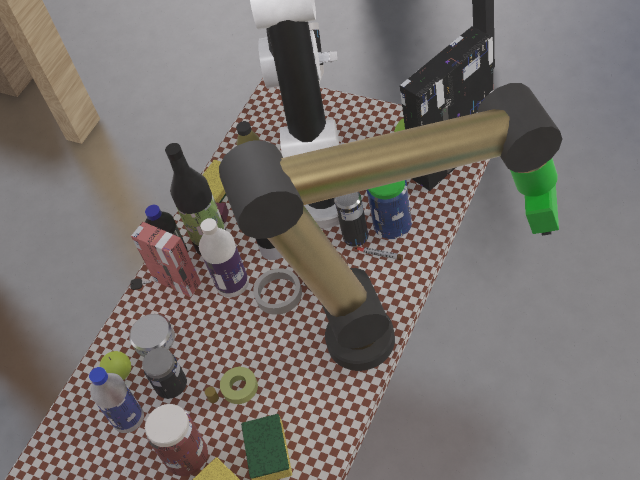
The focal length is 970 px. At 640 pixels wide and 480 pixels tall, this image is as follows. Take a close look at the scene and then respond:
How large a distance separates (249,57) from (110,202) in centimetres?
74.6

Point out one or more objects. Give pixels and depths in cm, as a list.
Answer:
- can [151, 333]: 190.5 cm
- jar [390, 209]: 190.7 cm

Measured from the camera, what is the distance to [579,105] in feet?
10.144

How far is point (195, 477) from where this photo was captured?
5.615ft

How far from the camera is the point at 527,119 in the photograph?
1.527m

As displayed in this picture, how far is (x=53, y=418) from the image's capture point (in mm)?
1867

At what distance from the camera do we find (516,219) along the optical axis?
2.869m

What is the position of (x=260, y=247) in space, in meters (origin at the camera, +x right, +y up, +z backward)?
(-0.121, -0.015, -1.987)

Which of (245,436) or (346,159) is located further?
(245,436)

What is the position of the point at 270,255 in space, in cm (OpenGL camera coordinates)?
(-10.1, -3.2, -199.5)

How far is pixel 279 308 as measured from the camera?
6.267 ft

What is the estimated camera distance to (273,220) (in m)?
1.423

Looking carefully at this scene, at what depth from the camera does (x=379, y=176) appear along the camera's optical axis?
1.473 m

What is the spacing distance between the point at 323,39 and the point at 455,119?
2.005 metres

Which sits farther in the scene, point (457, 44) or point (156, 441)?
point (457, 44)

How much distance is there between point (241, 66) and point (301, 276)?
6.474 ft

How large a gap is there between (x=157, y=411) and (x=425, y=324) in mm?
1175
